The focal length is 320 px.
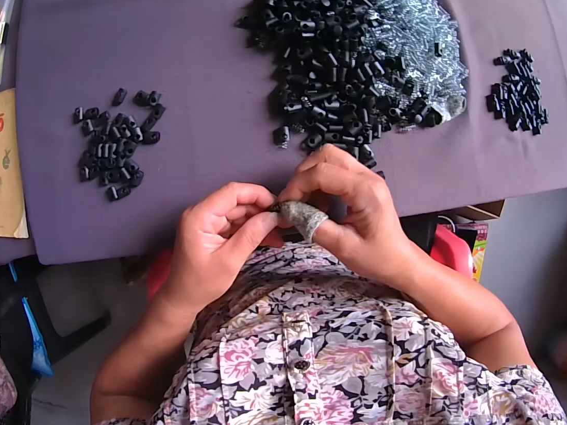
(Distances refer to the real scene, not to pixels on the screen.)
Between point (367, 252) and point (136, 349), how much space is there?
24.5 cm

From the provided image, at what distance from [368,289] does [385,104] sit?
0.189 m

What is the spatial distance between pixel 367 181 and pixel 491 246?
1.125m

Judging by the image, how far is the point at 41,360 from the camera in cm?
54.7

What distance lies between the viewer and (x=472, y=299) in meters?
0.284

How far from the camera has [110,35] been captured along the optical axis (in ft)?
0.891

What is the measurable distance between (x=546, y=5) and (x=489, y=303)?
0.470 metres

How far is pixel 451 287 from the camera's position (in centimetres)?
27.5

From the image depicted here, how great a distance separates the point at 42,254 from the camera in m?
0.307

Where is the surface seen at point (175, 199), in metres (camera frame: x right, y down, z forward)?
(-0.109, -0.013, 0.307)

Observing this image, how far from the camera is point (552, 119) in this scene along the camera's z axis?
1.025ft

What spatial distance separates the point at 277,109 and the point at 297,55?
0.186 feet

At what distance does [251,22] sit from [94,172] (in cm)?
22.6

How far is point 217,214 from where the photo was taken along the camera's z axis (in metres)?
0.251

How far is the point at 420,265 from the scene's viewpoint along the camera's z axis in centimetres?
26.3

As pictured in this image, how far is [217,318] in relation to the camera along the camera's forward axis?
34.0 cm

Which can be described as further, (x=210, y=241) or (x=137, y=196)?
(x=137, y=196)

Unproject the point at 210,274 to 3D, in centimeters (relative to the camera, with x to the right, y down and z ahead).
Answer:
(-5.9, 4.9, 24.6)

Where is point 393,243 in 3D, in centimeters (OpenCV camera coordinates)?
(8.8, 2.5, 24.4)
